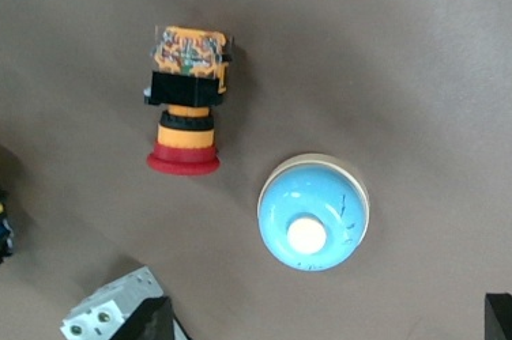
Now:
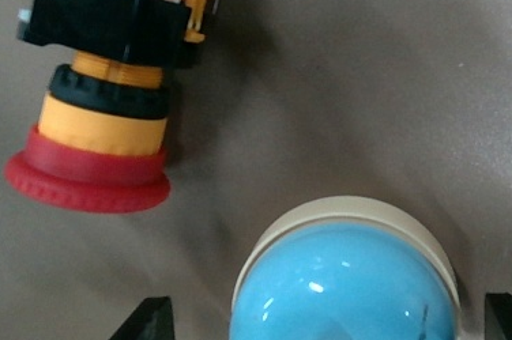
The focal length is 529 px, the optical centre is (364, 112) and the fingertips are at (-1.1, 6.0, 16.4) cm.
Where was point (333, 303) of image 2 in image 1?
[303, 200]
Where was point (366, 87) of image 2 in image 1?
[307, 100]
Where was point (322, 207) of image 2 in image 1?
[294, 160]
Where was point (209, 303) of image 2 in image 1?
[244, 218]
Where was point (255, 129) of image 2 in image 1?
[256, 128]
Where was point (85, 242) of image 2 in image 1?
[183, 191]
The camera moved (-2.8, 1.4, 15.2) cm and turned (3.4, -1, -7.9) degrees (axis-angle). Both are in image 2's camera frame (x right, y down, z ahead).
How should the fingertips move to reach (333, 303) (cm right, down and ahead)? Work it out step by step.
Match in image 1: (303, 200)
Lens distortion: small
Corrected for the turn = (303, 200) rotated by (-3.4, 1, 7.9) degrees = (298, 224)
Disparity in y = 224 - 303 = -79 px
Pixels from centre = 224 - 112 = 112 px
Depth = (focal length * move down - pixels from centre * move ahead) / disparity = (529 * 1.4 - 112 * 15.2) / (-79) = (740.6 - 1702.4) / (-79) = -961.8 / (-79) = 12.2 cm
Right of the camera = (x - centre x) * depth / focal length = (333 - 364) * 12.2 / 529 = -0.7 cm
Down from the camera = (y - centre y) * depth / focal length = (303 - 112) * 12.2 / 529 = 4.4 cm
From the fingertips = (right, down, depth) - fingertips = (-0.7, 4.4, 12.2) - (-1.1, 6.0, 16.4) = (0.4, -1.6, -4.2) cm
Between the fingers? no
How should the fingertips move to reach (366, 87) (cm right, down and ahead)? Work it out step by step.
Match in image 1: (307, 100)
Lens distortion: small
Corrected for the turn = (307, 100) rotated by (-3.4, 1, 7.9) degrees = (316, 124)
Disparity in x = 316 - 366 = -50 px
Pixels from centre = 316 - 364 = -48 px
Depth = (focal length * move right - pixels from centre * move ahead) / disparity = (529 * (-2.8) - (-48) * 15.2) / (-50) = (-1481.2 - (-729.6)) / (-50) = -751.6 / (-50) = 15.0 cm
Right of the camera = (x - centre x) * depth / focal length = (366 - 364) * 15.0 / 529 = 0.1 cm
Down from the camera = (y - centre y) * depth / focal length = (87 - 112) * 15.0 / 529 = -0.7 cm
From the fingertips = (right, down, depth) - fingertips = (0.1, -0.7, 15.0) - (-1.1, 6.0, 16.4) = (1.2, -6.7, -1.4) cm
Between the fingers? no
